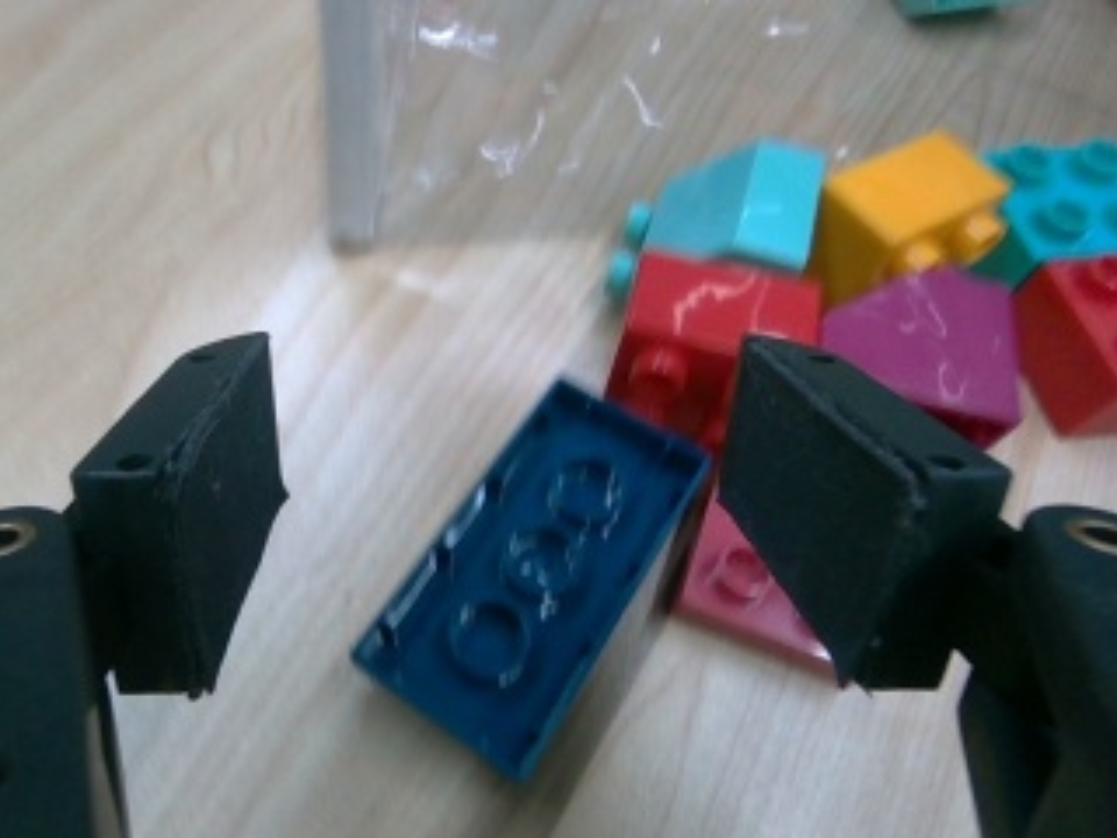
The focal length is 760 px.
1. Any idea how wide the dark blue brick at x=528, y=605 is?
Best guess: 3.2 cm.
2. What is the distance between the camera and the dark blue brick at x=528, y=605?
Roughly 12.3 cm from the viewpoint.
